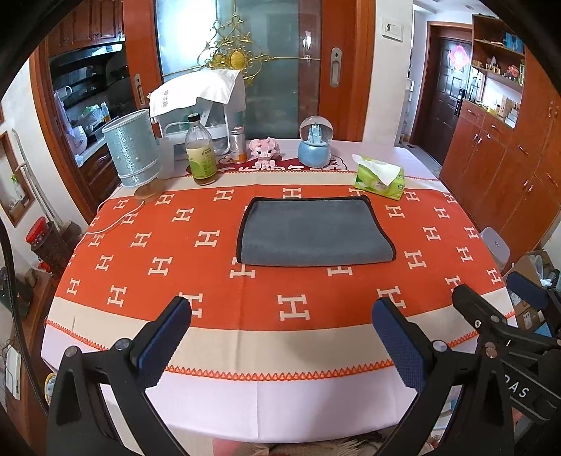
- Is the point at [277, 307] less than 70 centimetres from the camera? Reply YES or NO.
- YES
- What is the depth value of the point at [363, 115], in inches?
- It's roughly 28.0 inches from the lens.
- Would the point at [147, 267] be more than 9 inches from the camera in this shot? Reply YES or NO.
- YES
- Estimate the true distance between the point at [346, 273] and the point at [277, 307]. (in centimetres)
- That's roughly 13.9 centimetres.
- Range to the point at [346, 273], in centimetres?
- Depth: 37.5 centimetres.
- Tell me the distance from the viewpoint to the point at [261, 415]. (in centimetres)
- 21.9 centimetres.
